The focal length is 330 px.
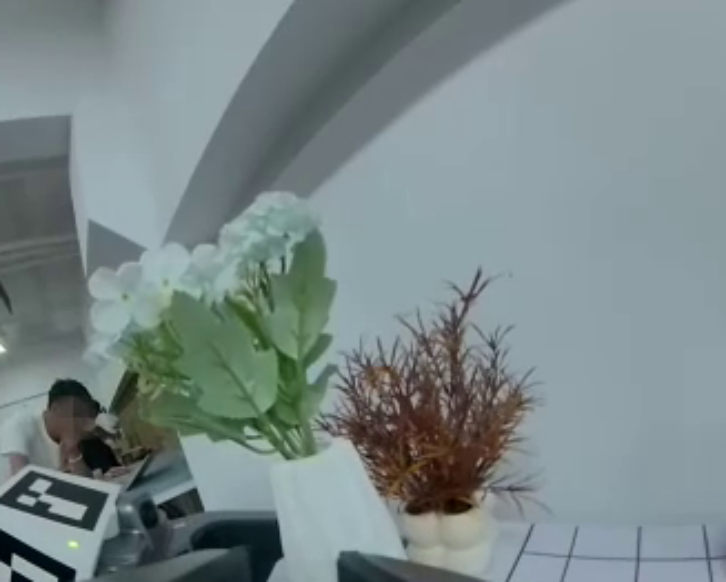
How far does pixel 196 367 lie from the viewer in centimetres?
14.8

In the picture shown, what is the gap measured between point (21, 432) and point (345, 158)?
5.405ft

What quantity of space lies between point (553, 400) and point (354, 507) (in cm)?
37.1

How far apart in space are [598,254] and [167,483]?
4.882 ft

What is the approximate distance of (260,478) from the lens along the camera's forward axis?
0.811 meters

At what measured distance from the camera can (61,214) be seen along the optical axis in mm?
2168

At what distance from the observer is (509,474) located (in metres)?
0.431

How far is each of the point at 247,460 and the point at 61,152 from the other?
4.473 ft

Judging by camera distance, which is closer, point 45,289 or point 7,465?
point 7,465

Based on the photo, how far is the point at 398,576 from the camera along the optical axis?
75mm

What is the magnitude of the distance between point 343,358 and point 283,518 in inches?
20.44

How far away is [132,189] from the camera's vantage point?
2.917ft

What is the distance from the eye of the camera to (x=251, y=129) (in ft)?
2.051

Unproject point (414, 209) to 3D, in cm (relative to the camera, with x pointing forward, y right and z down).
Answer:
(52.8, 7.8, -12.3)

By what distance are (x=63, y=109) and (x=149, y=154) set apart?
0.516 m

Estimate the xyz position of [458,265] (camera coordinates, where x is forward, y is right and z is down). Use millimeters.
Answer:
(489, 134, -38)

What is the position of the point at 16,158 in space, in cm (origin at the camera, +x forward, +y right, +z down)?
(87.9, -123.8, -60.8)

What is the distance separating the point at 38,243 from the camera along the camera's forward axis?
207.6 centimetres

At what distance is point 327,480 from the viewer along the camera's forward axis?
14.0 centimetres

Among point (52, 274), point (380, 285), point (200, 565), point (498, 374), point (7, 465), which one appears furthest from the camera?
point (52, 274)

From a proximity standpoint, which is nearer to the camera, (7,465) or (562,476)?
(562,476)

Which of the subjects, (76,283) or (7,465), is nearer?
(7,465)

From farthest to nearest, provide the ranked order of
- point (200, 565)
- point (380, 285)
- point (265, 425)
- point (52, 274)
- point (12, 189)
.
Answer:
point (52, 274)
point (12, 189)
point (380, 285)
point (265, 425)
point (200, 565)
